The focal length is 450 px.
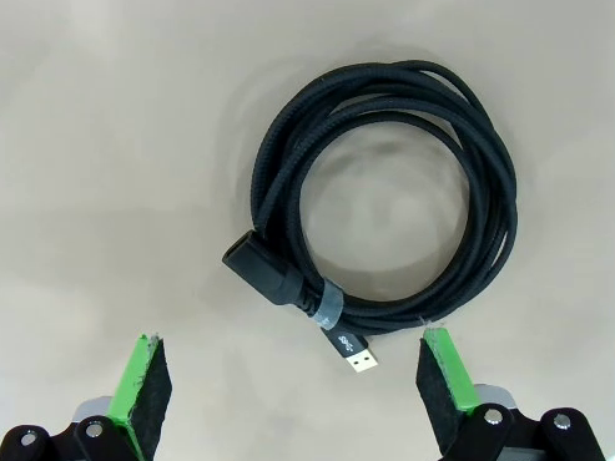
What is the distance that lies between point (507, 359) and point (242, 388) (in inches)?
6.00

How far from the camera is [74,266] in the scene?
196mm

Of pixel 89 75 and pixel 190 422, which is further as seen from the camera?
pixel 190 422

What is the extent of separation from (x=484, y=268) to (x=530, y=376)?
107 mm

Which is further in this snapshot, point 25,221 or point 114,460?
point 25,221

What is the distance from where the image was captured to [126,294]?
8.00 inches

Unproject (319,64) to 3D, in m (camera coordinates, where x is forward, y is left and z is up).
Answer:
(0.186, -0.006, 0.072)

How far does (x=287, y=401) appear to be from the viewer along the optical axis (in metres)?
0.23

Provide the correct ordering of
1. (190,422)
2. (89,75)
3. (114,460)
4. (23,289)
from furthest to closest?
(190,422) → (23,289) → (89,75) → (114,460)

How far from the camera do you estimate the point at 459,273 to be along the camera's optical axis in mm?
203

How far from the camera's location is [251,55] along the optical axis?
0.596ft

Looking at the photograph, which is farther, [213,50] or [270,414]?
[270,414]

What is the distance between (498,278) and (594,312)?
0.09 metres

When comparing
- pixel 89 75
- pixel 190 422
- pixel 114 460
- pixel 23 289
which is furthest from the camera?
pixel 190 422

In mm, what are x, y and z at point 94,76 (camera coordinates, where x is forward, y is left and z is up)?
(175, 93, 67)

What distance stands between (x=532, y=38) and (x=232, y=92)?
0.491ft

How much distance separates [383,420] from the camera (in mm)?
241

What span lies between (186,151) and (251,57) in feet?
0.16

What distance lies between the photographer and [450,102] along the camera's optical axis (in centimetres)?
17.4

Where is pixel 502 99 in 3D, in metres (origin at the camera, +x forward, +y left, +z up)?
(0.200, -0.095, 0.063)

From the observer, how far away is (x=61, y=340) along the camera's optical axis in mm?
205

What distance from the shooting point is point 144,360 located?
0.402 feet

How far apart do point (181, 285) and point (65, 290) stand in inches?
2.36
